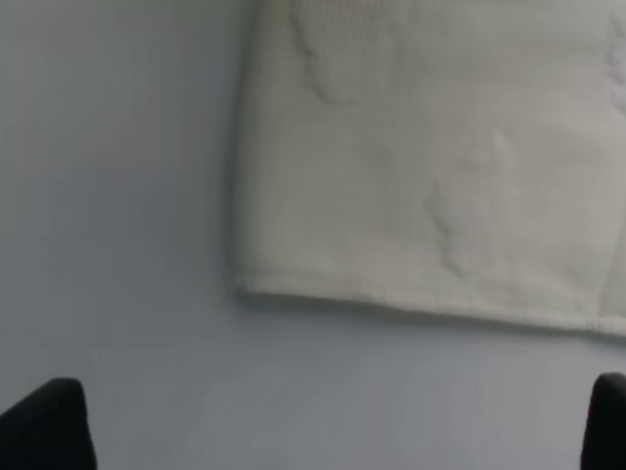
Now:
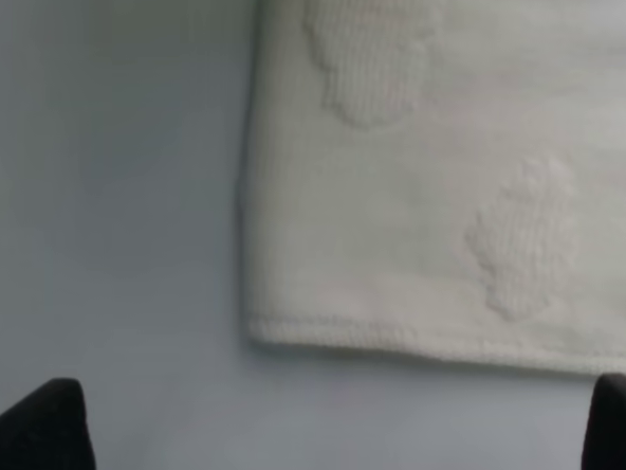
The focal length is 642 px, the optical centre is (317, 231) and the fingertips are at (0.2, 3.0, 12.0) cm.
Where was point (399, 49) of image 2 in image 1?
[370, 38]
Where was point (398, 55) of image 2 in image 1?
[369, 44]
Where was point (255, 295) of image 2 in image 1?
[241, 251]
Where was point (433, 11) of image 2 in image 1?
[398, 7]
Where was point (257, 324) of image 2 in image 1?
[242, 275]
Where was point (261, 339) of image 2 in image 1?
[246, 289]
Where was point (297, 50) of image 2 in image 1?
[283, 37]
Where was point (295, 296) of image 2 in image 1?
[276, 252]
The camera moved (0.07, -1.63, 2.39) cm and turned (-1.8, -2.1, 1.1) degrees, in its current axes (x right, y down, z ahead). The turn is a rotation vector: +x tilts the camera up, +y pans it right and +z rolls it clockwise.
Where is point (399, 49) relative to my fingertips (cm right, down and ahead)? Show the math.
Match in image 1: (370, 38)
Lens distortion: small
Without the rotation = (370, 38) rotated by (1.8, 2.1, -1.1) degrees = (390, 14)
Disparity in y = 14 − 49 = -35 px
Pixels from centre = 14 − 231 = -217 px
Depth = (focal length × move down − pixels from centre × move ahead) ÷ disparity = (642 × (-1.63) − (-217) × 2.39) ÷ (-35) = (-1046.46 − (-518.63)) ÷ (-35) = -527.83 ÷ (-35) = 15.1 cm
Right of the camera = (x − centre x) × depth ÷ focal length = (399 − 317) × 15.1 ÷ 642 = 1.9 cm
Down from the camera = (y − centre y) × depth ÷ focal length = (49 − 231) × 15.1 ÷ 642 = -4.3 cm
From the fingertips = (right, down, depth) − fingertips = (1.9, -4.3, 15.1) − (0.2, 3.0, 12.0) = (1.7, -7.3, 3.1) cm
Between the fingers? no
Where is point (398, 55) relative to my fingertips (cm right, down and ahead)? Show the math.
Match in image 1: (369, 44)
Lens distortion: small
Without the rotation = (369, 44) rotated by (1.8, 2.1, -1.1) degrees = (390, 20)
Disparity in y = 20 − 55 = -35 px
Pixels from centre = 20 − 231 = -211 px
Depth = (focal length × move down − pixels from centre × move ahead) ÷ disparity = (642 × (-1.63) − (-211) × 2.39) ÷ (-35) = (-1046.46 − (-504.29)) ÷ (-35) = -542.17 ÷ (-35) = 15.5 cm
Right of the camera = (x − centre x) × depth ÷ focal length = (398 − 317) × 15.5 ÷ 642 = 2.0 cm
Down from the camera = (y − centre y) × depth ÷ focal length = (55 − 231) × 15.5 ÷ 642 = -4.2 cm
From the fingertips = (right, down, depth) − fingertips = (2.0, -4.2, 15.5) − (0.2, 3.0, 12.0) = (1.8, -7.2, 3.5) cm
Between the fingers? no
